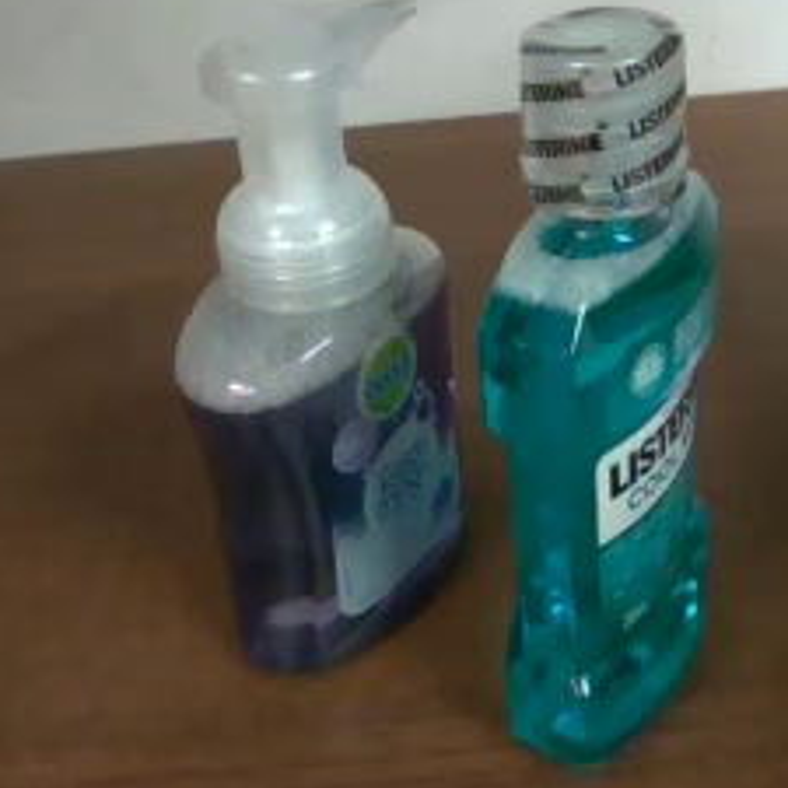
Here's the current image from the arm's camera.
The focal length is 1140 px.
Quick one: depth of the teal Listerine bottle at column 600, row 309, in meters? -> 0.211
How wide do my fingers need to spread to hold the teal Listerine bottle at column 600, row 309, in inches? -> 1.7
